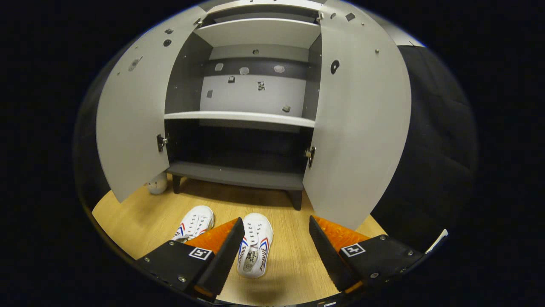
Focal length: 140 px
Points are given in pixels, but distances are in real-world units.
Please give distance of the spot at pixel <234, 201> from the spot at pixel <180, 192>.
roughly 24.6 centimetres

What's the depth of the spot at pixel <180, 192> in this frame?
46.0 centimetres, roughly.

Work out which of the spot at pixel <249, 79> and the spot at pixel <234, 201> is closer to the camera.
Pretty sure it's the spot at pixel <234, 201>.

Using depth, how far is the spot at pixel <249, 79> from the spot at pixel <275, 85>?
My estimate is 13.0 centimetres.

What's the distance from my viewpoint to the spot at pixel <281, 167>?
52.3 centimetres or so.

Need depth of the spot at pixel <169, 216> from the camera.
It's about 32.0 centimetres away.

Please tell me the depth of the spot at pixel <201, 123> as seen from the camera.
Somewhere near 60.1 centimetres.

